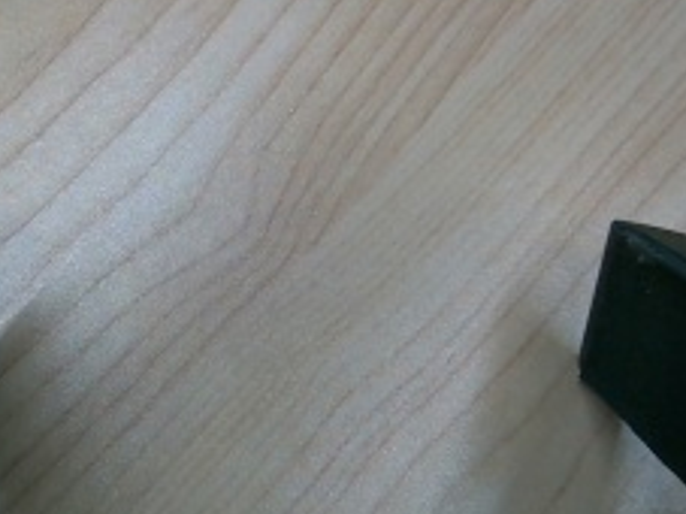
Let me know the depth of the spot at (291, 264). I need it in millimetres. 104 mm
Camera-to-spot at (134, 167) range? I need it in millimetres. 107 mm
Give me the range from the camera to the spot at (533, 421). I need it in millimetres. 99 mm
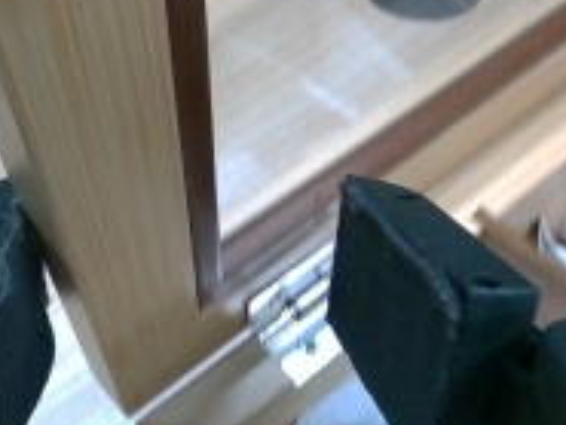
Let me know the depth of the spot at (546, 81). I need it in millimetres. 163 mm
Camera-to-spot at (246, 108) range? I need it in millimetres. 270 mm
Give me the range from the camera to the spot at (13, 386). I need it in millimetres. 79 mm
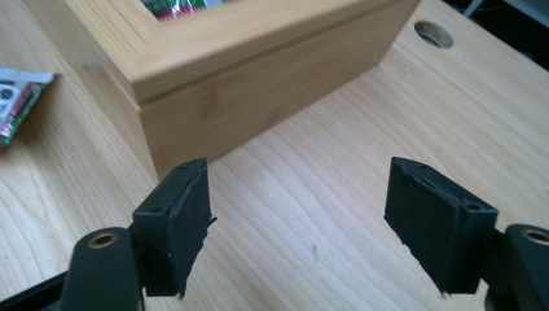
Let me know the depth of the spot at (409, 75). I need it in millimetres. 274 mm
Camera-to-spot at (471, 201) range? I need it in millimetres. 67 mm
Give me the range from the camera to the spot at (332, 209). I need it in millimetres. 182 mm
